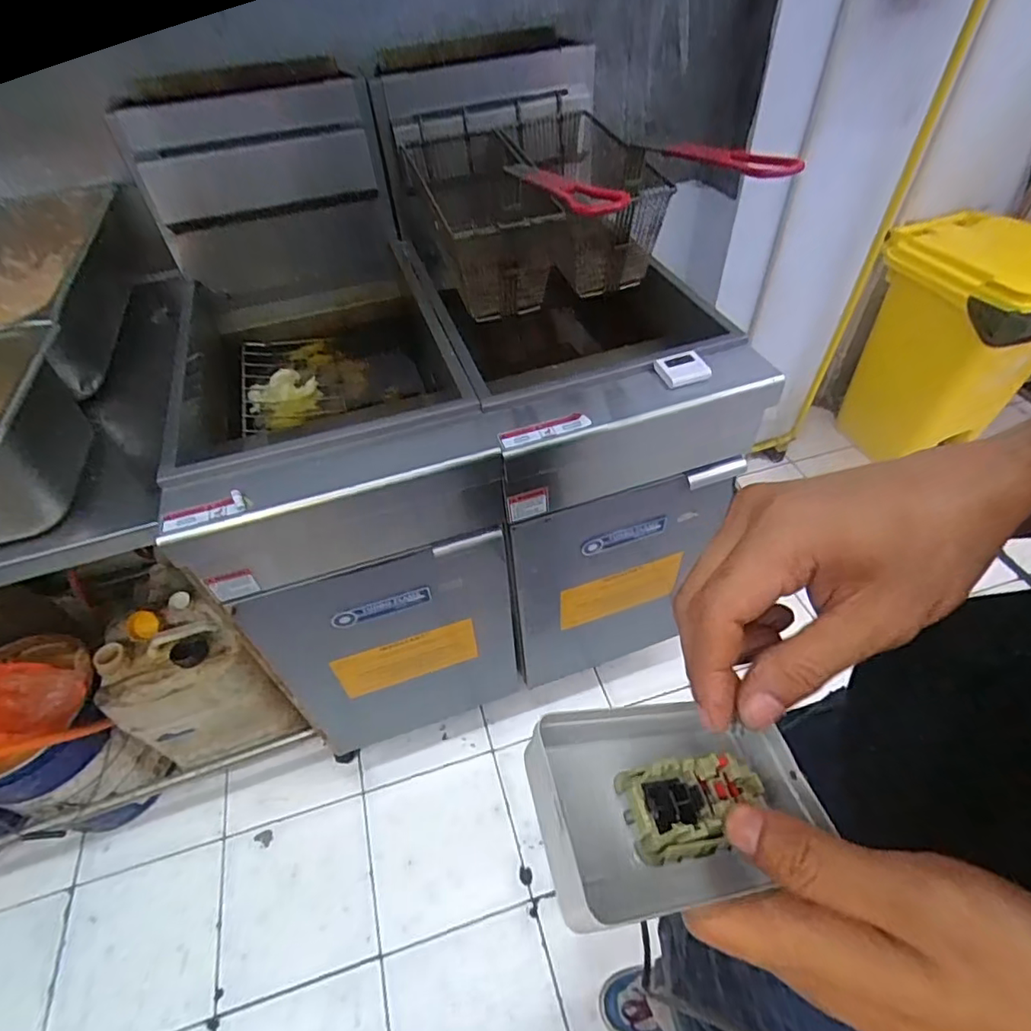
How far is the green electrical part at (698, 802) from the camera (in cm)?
19.8
